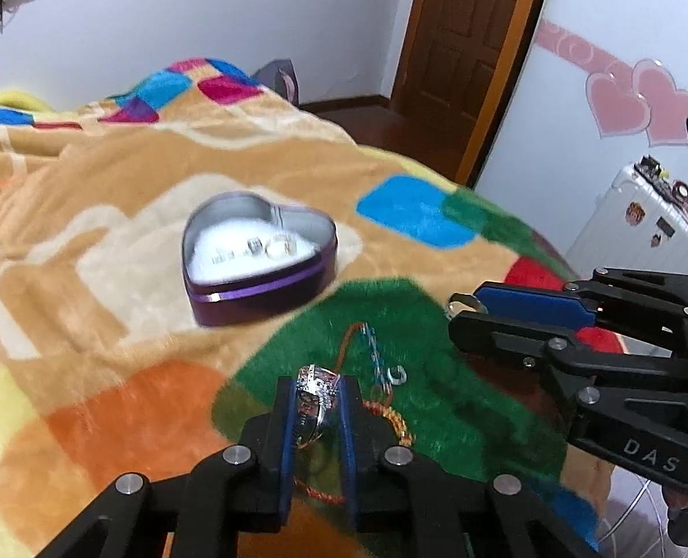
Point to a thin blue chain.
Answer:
[370, 343]

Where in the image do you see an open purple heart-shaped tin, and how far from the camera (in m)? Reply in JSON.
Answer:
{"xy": [261, 296], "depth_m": 0.190}

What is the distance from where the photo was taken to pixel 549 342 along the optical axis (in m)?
0.110

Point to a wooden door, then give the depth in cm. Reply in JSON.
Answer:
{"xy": [467, 26], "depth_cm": 143.4}

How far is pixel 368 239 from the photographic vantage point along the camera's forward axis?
0.868 feet

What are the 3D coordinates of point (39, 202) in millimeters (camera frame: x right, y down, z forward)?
(-271, -75, 224)

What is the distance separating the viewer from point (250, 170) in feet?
1.011

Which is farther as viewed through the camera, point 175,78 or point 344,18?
point 344,18

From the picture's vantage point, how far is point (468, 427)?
0.167m

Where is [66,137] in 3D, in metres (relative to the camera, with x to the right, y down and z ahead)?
(-0.398, -0.218, 0.367)

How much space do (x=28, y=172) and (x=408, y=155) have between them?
166.2 cm

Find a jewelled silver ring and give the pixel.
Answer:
(315, 388)

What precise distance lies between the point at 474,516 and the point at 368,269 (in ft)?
0.616

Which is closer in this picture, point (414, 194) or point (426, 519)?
point (426, 519)

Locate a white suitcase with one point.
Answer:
[634,228]

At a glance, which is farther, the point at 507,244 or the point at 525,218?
the point at 525,218

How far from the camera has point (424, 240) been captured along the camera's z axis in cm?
26.9

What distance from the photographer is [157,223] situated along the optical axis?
248 millimetres

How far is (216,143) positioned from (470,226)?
0.832ft

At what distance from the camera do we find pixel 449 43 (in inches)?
61.89

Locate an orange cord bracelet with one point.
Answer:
(390,417)

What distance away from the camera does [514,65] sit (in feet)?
2.891

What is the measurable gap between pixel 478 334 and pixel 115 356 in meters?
0.181
